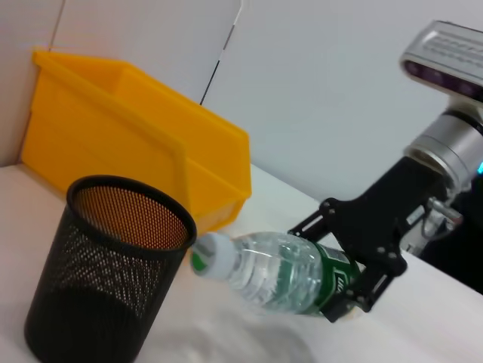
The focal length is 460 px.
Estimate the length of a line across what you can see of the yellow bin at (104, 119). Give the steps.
Real span ≈ 23.6 cm
Opposite edges: (31, 108), (249, 173)
Span in the image = √((249 - 31)² + (173 - 108)²) = 227 px
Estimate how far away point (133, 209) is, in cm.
33.5
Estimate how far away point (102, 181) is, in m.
0.32
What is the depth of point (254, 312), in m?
0.43
